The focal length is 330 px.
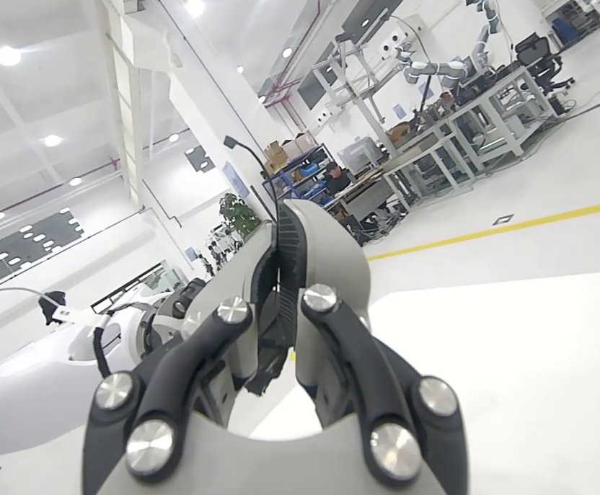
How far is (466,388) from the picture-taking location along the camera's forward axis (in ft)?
1.455

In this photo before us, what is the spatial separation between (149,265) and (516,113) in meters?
5.992

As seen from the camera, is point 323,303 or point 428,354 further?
point 428,354

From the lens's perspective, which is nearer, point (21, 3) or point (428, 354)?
point (428, 354)

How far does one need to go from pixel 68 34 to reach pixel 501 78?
4.802 metres

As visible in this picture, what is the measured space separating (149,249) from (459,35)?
6.181 meters

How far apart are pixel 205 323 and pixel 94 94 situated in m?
5.424

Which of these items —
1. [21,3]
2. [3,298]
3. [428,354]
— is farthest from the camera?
[3,298]

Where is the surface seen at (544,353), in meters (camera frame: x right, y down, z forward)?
(0.291, 0.124, 0.424)

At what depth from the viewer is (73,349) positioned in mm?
299

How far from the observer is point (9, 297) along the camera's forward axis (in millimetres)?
4706

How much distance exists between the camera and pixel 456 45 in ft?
15.404

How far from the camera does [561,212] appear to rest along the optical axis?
2201 millimetres

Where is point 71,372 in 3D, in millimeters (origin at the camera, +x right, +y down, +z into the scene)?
(-214, 116, 293)

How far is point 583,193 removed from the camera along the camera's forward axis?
2.238 m

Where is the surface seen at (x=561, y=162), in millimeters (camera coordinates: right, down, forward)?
(2193, -739, 2854)

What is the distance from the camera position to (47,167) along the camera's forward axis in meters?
4.801

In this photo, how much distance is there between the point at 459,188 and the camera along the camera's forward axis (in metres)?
3.826

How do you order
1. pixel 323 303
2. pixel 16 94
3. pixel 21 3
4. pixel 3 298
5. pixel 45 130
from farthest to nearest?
pixel 3 298 > pixel 45 130 > pixel 16 94 > pixel 21 3 > pixel 323 303

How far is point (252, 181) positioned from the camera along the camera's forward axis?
3.634 meters

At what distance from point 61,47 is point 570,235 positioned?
493.5 cm

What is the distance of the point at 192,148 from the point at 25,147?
253.1 cm

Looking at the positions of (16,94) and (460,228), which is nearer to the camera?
(460,228)
